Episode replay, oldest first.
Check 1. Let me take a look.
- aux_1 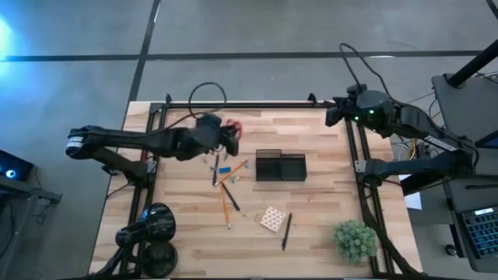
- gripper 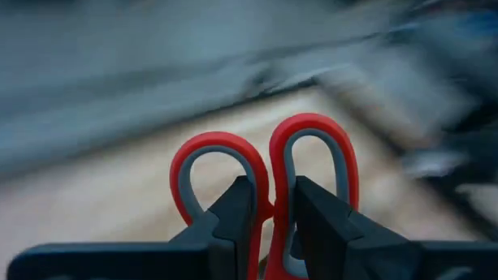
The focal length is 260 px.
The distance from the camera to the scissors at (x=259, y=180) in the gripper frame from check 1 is 98 millimetres.
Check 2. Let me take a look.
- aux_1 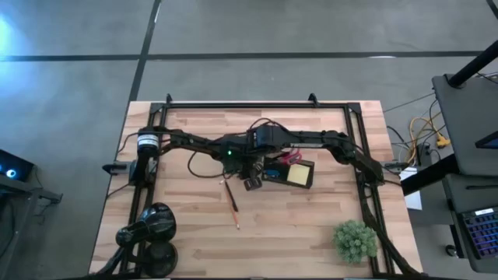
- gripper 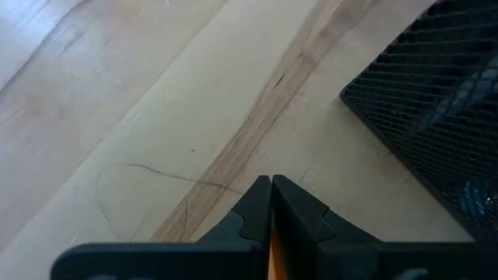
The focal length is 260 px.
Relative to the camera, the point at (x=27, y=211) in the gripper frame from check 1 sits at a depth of 329 millimetres.
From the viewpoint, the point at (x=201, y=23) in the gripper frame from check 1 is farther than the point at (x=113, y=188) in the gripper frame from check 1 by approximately 64 millimetres.
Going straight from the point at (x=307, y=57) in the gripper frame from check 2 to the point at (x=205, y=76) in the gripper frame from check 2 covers 57 millimetres.
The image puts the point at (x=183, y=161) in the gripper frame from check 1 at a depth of 101 millimetres.
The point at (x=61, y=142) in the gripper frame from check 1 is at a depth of 402 millimetres.
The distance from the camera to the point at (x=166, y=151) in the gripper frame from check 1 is 453 millimetres.
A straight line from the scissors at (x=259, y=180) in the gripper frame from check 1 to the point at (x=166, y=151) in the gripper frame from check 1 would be 384 millimetres long.
